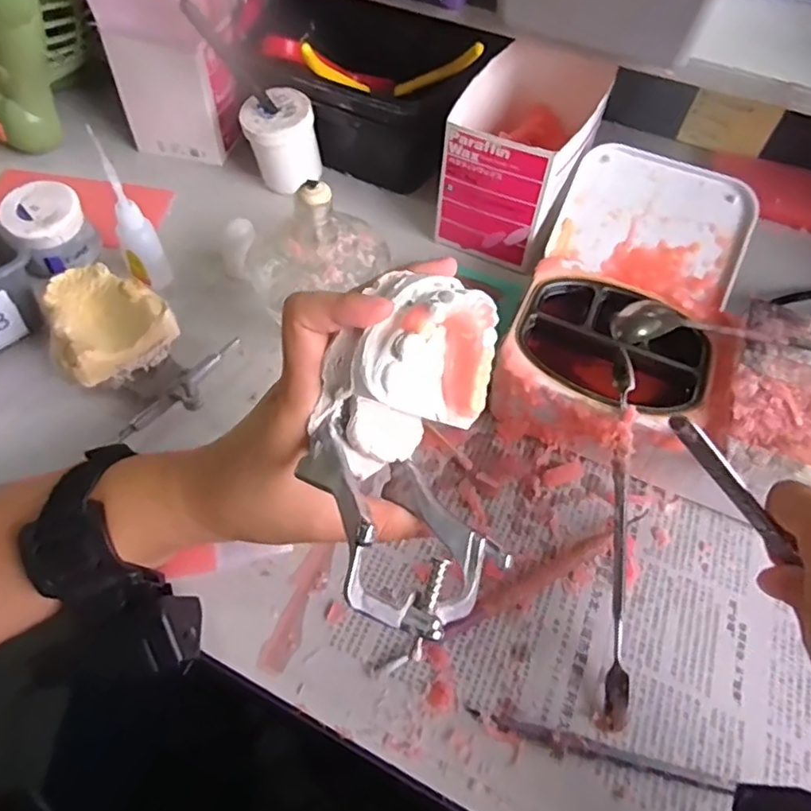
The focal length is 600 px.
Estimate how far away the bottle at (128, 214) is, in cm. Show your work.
Edges: (90, 126), (151, 288)
Real span ≈ 11.6 cm
Span in the image = √((151 − 90)² + (288 − 126)²) = 173 px
Distance = focal length × real span / span in the image = 600 × 11.6 / 173 = 40.2 cm
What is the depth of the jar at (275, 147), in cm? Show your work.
Edges: (253, 96), (293, 194)
Real span ≈ 8.6 cm
Span in the image = √((293 − 253)² + (194 − 96)²) = 106 px
Distance = focal length × real span / span in the image = 600 × 8.6 / 106 = 48.7 cm
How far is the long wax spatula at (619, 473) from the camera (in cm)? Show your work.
Edges: (629, 355), (614, 732)
Real span ≈ 19.6 cm
Span in the image = √((629 − 614)² + (732 − 355)²) = 377 px
Distance = focal length × real span / span in the image = 600 × 19.6 / 377 = 31.2 cm
